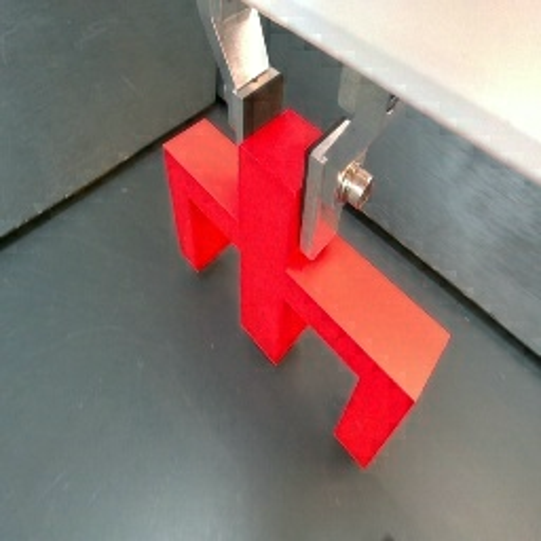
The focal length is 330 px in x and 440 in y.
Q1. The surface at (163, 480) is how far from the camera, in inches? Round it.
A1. The surface at (163, 480) sits about 7 inches away.

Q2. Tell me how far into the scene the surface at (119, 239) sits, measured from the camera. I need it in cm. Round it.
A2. The surface at (119, 239) sits about 25 centimeters away.

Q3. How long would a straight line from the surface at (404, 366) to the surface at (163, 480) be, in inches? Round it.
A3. That's roughly 5 inches.

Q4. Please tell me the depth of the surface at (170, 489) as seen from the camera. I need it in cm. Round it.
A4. The camera is 17 centimeters from the surface at (170, 489).

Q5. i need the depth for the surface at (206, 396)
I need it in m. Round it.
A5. Estimated at 0.20 meters.

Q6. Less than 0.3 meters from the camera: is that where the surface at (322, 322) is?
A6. yes

